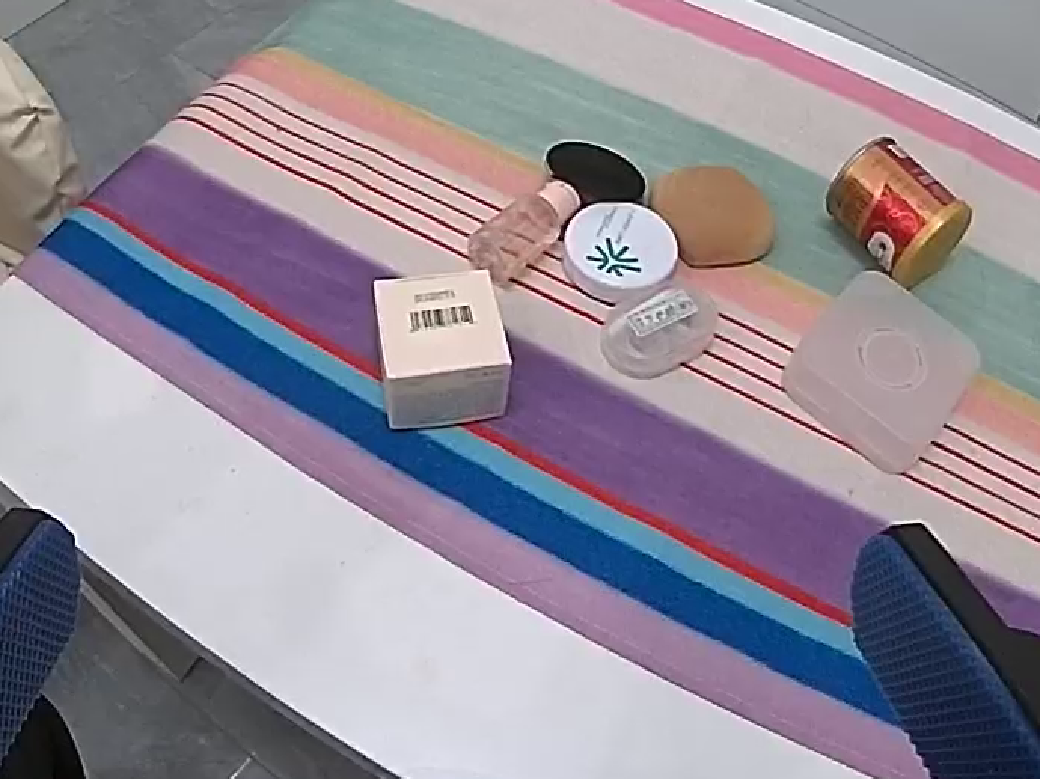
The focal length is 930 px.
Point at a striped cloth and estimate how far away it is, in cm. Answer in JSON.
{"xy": [685, 520], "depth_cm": 37.8}
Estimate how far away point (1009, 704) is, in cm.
6.7
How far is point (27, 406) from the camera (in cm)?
40.5
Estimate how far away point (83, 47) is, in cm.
131.8
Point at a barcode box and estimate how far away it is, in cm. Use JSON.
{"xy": [442, 336], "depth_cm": 38.3}
